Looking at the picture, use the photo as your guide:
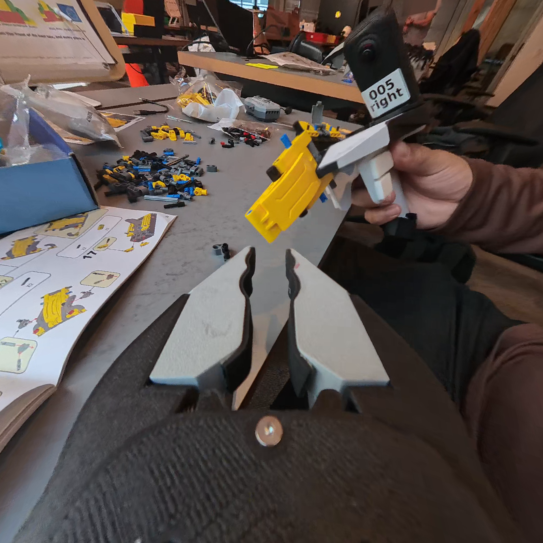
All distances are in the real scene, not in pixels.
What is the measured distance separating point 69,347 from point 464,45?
11.164 ft

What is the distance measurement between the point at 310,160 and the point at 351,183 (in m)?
0.088

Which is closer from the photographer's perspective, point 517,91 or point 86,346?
point 86,346

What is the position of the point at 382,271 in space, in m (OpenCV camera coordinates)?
(0.176, 0.000, 0.362)

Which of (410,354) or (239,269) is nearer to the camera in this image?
(410,354)

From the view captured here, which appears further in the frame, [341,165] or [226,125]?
[226,125]

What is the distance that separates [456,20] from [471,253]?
6.416 meters

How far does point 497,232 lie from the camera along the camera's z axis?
25.2 centimetres

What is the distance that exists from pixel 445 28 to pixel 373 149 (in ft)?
22.428

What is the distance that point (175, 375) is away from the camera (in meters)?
0.064

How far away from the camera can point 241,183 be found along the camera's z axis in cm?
33.0

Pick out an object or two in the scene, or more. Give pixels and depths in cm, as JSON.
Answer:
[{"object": "blue box", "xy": [44, 191], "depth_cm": 20.8}, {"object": "bright yellow brick assembly", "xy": [289, 188], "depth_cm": 14.6}, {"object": "white instruction booklet", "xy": [58, 279], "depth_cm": 17.1}]

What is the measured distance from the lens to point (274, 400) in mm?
163

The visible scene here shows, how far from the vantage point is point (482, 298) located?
31.4cm

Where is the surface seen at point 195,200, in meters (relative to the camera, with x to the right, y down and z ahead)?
(-0.095, -0.089, 0.286)

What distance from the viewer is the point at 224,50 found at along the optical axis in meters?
0.859

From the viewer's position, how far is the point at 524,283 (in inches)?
50.90

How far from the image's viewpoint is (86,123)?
1.047 ft
